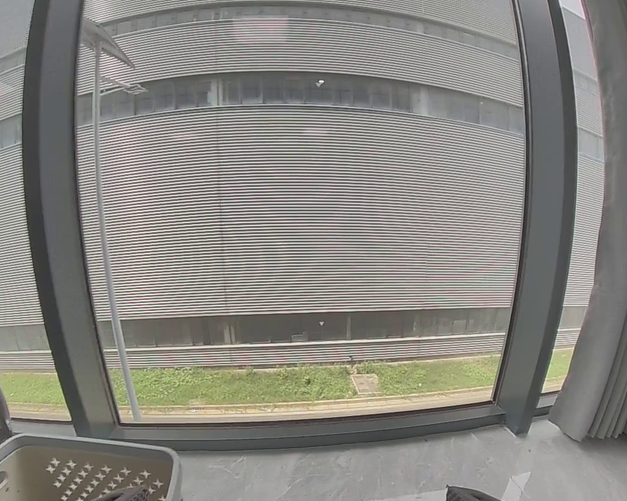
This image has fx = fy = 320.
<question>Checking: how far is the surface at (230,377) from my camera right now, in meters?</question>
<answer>Looks like 0.911 meters.</answer>
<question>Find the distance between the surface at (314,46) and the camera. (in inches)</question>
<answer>33.9 inches, roughly.</answer>
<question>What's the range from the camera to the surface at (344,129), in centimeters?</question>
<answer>Depth: 89.8 centimeters.</answer>
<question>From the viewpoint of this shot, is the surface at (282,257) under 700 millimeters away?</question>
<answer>no</answer>
